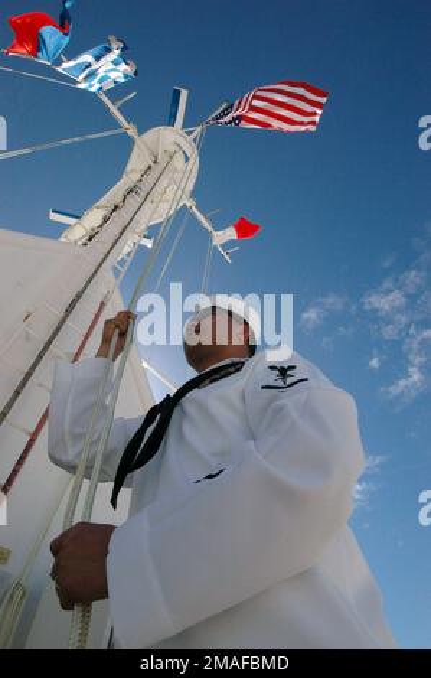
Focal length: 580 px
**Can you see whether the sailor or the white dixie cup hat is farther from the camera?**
the white dixie cup hat

